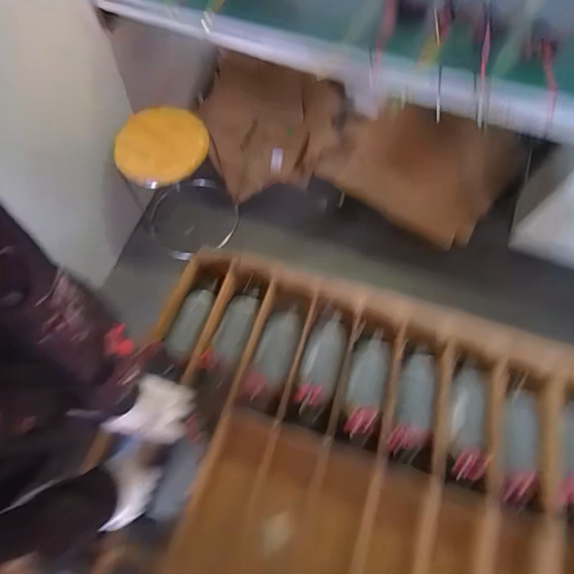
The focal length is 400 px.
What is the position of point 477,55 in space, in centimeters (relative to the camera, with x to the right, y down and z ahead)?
(41.0, -49.8, 85.1)

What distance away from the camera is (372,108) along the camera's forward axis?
164.7cm

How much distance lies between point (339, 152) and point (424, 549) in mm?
1457

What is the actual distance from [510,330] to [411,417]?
10.05 inches

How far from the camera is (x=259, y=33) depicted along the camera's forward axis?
0.988m

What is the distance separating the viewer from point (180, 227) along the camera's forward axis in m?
1.574

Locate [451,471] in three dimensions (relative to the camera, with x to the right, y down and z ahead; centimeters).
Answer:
(27.8, 31.0, 66.7)

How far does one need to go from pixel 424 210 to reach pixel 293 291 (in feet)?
3.489

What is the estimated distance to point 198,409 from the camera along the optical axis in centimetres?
69.1

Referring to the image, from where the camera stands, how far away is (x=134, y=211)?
1.451 meters

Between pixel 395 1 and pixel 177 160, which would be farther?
pixel 177 160

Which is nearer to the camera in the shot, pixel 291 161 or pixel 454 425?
pixel 454 425

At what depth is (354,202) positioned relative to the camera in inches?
67.06

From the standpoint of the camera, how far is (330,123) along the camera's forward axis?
171.2 centimetres

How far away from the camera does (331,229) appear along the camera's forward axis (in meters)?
1.697

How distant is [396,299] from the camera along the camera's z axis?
79.8cm

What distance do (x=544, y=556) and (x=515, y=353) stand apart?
1.065 ft

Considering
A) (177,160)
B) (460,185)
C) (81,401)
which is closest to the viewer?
(81,401)

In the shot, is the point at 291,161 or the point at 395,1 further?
the point at 291,161

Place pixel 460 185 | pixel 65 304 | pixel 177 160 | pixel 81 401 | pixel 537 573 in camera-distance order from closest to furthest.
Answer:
pixel 65 304 < pixel 81 401 < pixel 537 573 < pixel 177 160 < pixel 460 185

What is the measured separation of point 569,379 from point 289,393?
0.524 meters

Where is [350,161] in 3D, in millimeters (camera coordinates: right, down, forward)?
(268, -536, 1686)
